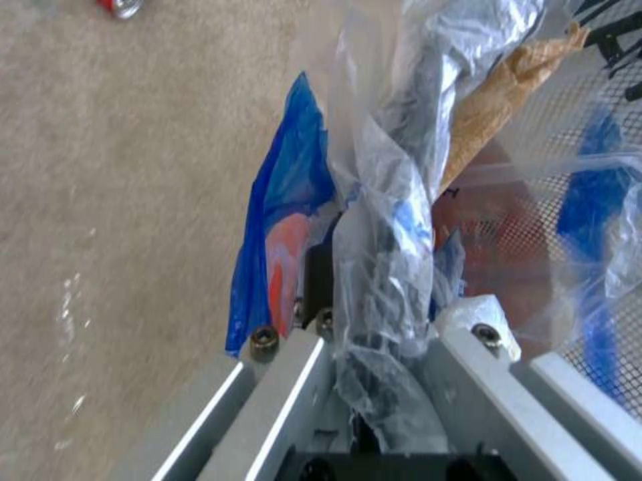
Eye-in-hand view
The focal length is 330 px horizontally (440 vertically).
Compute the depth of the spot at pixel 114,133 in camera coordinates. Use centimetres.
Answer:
Maybe 41.5cm.
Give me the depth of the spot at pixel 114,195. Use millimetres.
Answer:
The depth is 407mm.
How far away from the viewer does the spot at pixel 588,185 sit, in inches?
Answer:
It's about 8.6in away.
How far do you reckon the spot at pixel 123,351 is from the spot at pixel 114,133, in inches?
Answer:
Somewhere around 8.1in.
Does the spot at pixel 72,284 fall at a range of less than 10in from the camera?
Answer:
No
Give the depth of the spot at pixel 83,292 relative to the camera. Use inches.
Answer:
That's 14.8in.
